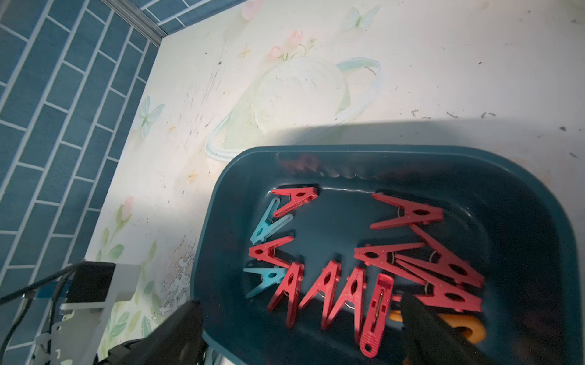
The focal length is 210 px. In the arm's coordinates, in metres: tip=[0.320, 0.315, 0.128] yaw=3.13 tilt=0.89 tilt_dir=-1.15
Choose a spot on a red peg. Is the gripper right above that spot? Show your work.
Red peg: pixel (326, 284)
Going straight down, the gripper lands at: (350, 286)
Error right in the picture ≈ -0.023 m
Error up in the picture ≈ 0.001 m
Picture right, in the arm's axes = (cos(yaw), sin(yaw)) = (cos(3.13), sin(3.13)) = (-1.000, 0.012)
Picture up, in the arm's axes = (-sin(yaw), cos(yaw)) = (-0.012, -1.000)
Move = error right × picture right + error up × picture up = -0.023 × (-1.000, 0.012) + 0.001 × (-0.012, -1.000) = (0.023, -0.001) m
Target = tip + move = (0.320, 0.315) + (0.023, -0.001) = (0.343, 0.314) m
Length of the move = √(0.023² + (-0.001)²) = 0.023 m
Lined up (within 0.02 m)? 0.023 ≥ 0.02, so no
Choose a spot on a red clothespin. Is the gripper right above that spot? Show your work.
Red clothespin: pixel (289, 286)
Going straight down, the gripper lands at: (350, 286)
Error right in the picture ≈ -0.061 m
Error up in the picture ≈ -0.004 m
Picture right, in the arm's axes = (cos(yaw), sin(yaw)) = (cos(3.13), sin(3.13)) = (-1.000, 0.012)
Picture up, in the arm's axes = (-sin(yaw), cos(yaw)) = (-0.012, -1.000)
Move = error right × picture right + error up × picture up = -0.061 × (-1.000, 0.012) + (-0.004) × (-0.012, -1.000) = (0.061, 0.003) m
Target = tip + move = (0.320, 0.315) + (0.061, 0.003) = (0.381, 0.318) m
Length of the move = √(0.061² + 0.003²) = 0.061 m
Lined up (within 0.02 m)? 0.061 ≥ 0.02, so no
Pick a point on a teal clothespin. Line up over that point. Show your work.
Teal clothespin: pixel (265, 230)
Going straight down, the gripper lands at: (350, 286)
Error right in the picture ≈ -0.093 m
Error up in the picture ≈ 0.051 m
Picture right, in the arm's axes = (cos(yaw), sin(yaw)) = (cos(3.13), sin(3.13)) = (-1.000, 0.012)
Picture up, in the arm's axes = (-sin(yaw), cos(yaw)) = (-0.012, -1.000)
Move = error right × picture right + error up × picture up = -0.093 × (-1.000, 0.012) + 0.051 × (-0.012, -1.000) = (0.092, -0.052) m
Target = tip + move = (0.320, 0.315) + (0.092, -0.052) = (0.412, 0.263) m
Length of the move = √(0.092² + (-0.052)²) = 0.106 m
Lined up to begin with (within 0.02 m)? 0.106 ≥ 0.02, so no
